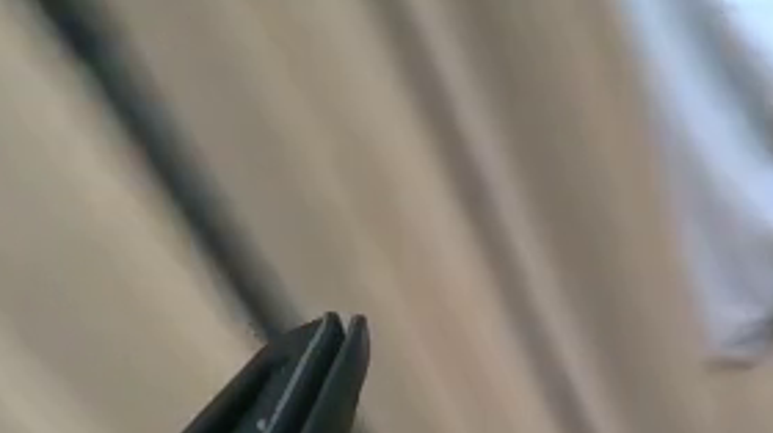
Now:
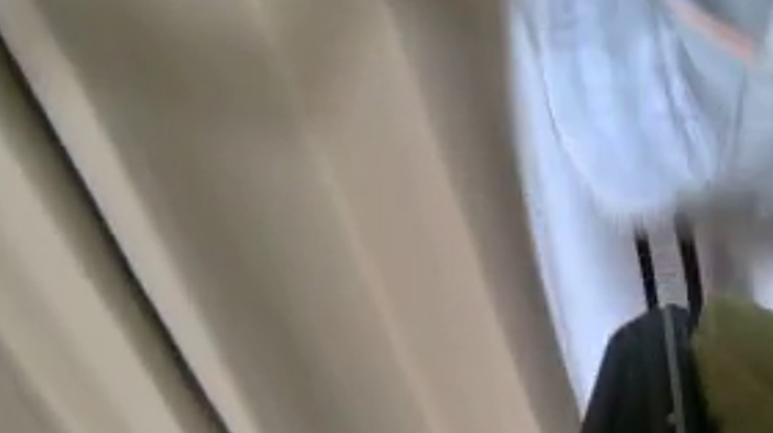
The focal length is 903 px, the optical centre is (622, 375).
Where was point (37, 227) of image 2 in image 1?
out of view
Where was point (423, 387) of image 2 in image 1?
out of view
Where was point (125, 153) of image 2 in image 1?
out of view
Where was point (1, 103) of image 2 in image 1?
out of view
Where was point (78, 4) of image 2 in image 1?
out of view
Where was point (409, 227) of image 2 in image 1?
out of view
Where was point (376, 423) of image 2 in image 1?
[533, 33]
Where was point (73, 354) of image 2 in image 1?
out of view
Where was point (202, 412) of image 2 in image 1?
out of view
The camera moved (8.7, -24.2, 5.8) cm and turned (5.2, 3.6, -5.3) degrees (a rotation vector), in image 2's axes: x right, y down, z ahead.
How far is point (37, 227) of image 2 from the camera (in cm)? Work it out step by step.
In image 1: out of view, so can't triangulate
Depth by eye ≈ 47.5 cm
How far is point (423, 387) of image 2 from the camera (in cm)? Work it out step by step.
In image 1: out of view, so can't triangulate
Depth by eye ≈ 62.7 cm
